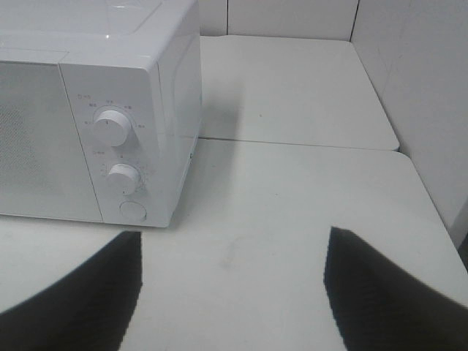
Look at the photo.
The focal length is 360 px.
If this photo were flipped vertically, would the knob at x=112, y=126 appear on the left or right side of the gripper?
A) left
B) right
A
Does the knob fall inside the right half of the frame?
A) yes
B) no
B
